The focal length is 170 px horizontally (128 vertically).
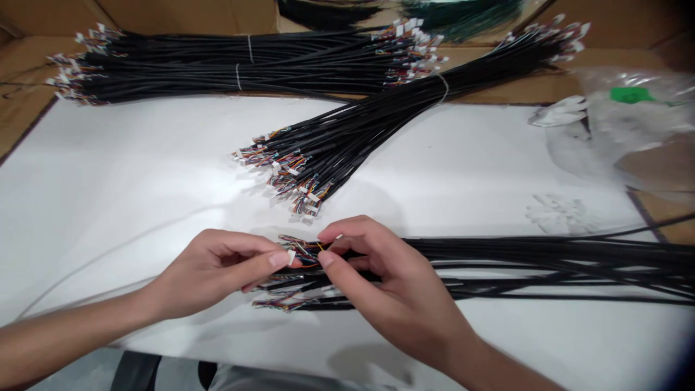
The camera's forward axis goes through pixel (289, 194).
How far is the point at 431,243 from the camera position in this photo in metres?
0.18

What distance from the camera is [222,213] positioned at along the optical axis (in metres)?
0.21

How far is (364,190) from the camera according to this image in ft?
0.71

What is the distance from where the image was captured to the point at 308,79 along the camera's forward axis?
254 millimetres

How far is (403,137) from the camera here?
0.821ft

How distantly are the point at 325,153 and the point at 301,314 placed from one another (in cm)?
23.1

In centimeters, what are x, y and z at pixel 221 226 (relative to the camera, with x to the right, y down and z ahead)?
(-8.2, 5.1, 20.8)

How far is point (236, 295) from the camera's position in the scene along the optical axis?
18.2cm

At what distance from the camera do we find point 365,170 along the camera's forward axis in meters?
0.23

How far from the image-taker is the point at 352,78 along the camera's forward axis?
0.25m

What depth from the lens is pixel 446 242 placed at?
0.18 meters

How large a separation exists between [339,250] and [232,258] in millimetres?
92

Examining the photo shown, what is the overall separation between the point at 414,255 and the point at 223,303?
191 millimetres

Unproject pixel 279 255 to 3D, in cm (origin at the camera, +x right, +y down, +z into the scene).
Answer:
(-0.8, 6.0, 12.7)

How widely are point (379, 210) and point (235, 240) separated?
0.555ft

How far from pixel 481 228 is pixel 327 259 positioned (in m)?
0.21

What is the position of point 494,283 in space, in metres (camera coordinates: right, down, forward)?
(0.208, 0.119, 0.174)
